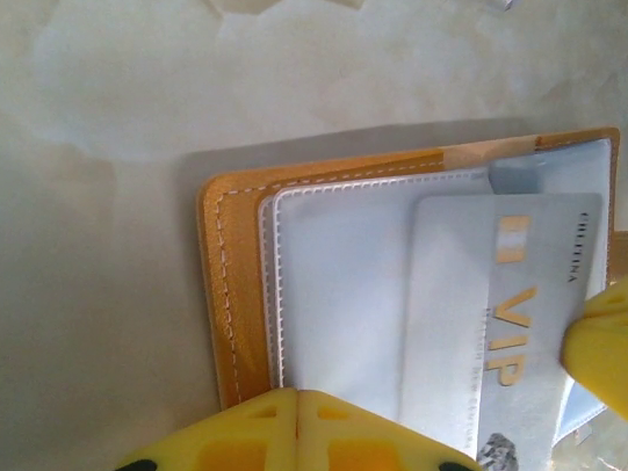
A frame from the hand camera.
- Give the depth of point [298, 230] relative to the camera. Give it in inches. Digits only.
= 3.5
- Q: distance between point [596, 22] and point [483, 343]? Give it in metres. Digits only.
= 0.130
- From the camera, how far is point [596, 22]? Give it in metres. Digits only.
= 0.167
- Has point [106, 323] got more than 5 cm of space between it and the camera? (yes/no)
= Yes.
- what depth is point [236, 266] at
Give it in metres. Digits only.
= 0.084
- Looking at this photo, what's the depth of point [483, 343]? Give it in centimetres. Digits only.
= 11.3
